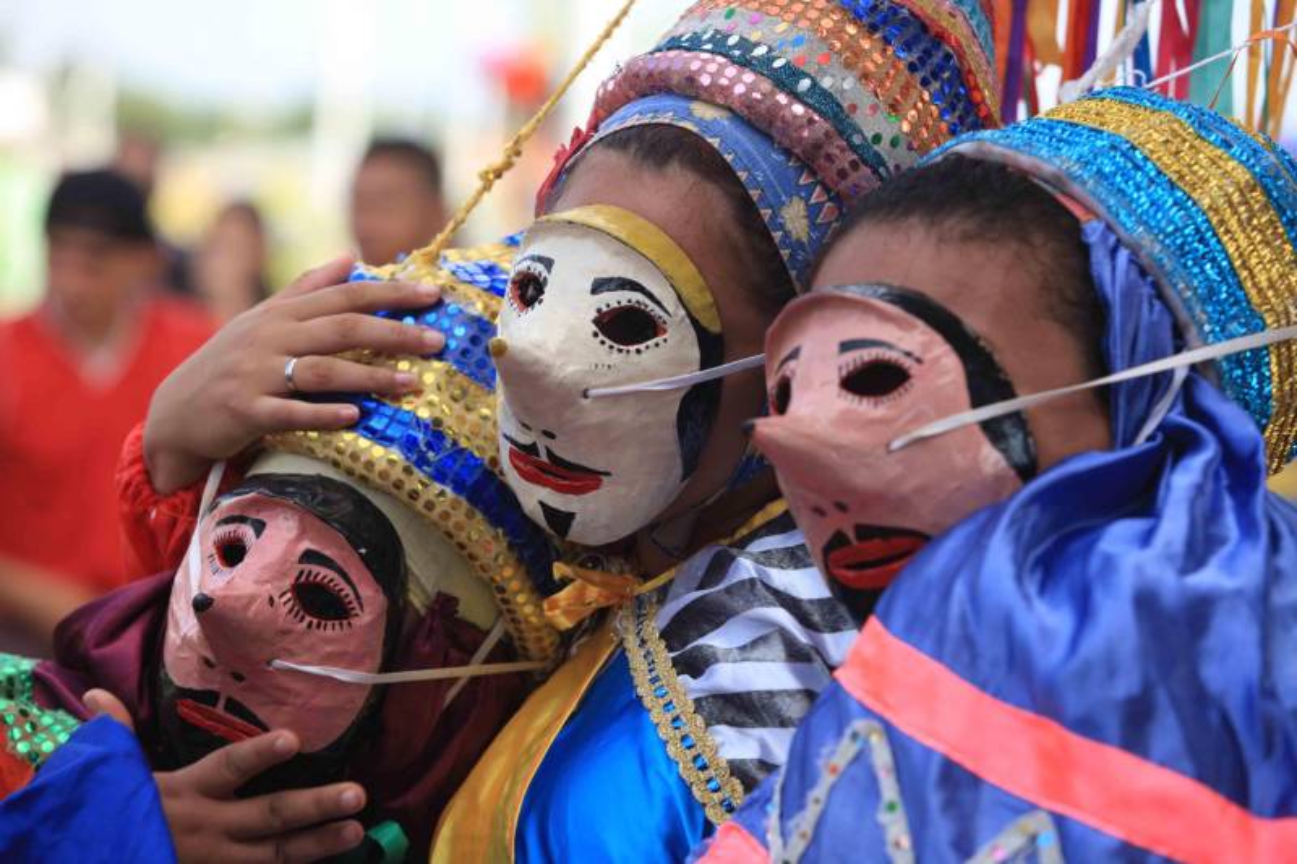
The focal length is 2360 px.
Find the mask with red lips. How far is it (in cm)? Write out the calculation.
Position in the image: (597, 342)
Edges: (594, 543), (607, 206)
Size in the image = √((607 − 594)² + (543 − 206)²) = 337 px
Physical size ≈ 17.6 cm
Depth = focal length × physical size / size in the image = 2360 × 17.6 / 337 = 123.3 cm
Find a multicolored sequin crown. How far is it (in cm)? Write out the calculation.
Position in the image: (453, 441)
Edges: (407, 260), (524, 655)
Size in the image = √((524 − 407)² + (655 − 260)²) = 412 px
Physical size ≈ 23.3 cm
Depth = focal length × physical size / size in the image = 2360 × 23.3 / 412 = 133.5 cm
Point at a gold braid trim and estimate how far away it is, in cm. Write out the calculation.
Position in the image: (676, 714)
Edges: (626, 605), (727, 821)
Size in the image = √((727 − 626)² + (821 − 605)²) = 238 px
Physical size ≈ 12.4 cm
Depth = focal length × physical size / size in the image = 2360 × 12.4 / 238 = 123.0 cm
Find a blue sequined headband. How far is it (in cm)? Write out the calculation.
Position in the image: (754, 169)
Edges: (644, 98), (829, 234)
Size in the image = √((829 − 644)² + (234 − 98)²) = 230 px
Physical size ≈ 12.3 cm
Depth = focal length × physical size / size in the image = 2360 × 12.3 / 230 = 126.2 cm
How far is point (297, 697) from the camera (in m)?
1.30
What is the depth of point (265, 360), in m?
1.38
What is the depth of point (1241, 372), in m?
1.11
